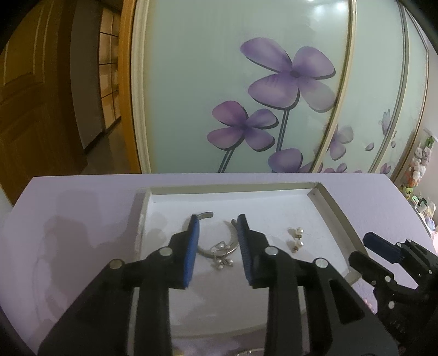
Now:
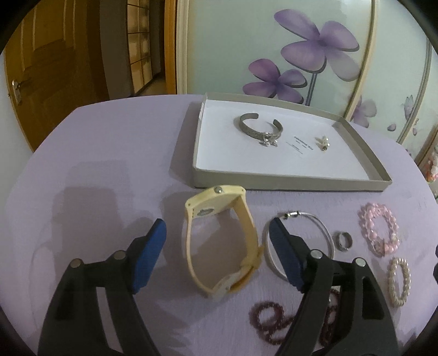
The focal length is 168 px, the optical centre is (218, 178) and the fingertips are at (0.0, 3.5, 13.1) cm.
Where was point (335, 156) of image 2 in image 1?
[309, 247]
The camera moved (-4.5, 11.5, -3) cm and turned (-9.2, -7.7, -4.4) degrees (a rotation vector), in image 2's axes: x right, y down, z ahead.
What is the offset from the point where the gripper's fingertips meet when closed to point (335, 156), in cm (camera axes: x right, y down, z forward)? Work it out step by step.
Same point in image 1: (309, 247)
Lens distortion: too large to triangulate
Depth ≈ 22.0 cm
Right of the camera ≈ 18.7 cm
Down from the camera ≈ -3.6 cm
Offset = (right, down, depth) - fingertips = (18.7, -3.6, 22.0) - (0.0, 3.5, 13.1) = (18.7, -7.1, 8.9) cm
Between the fingers? no
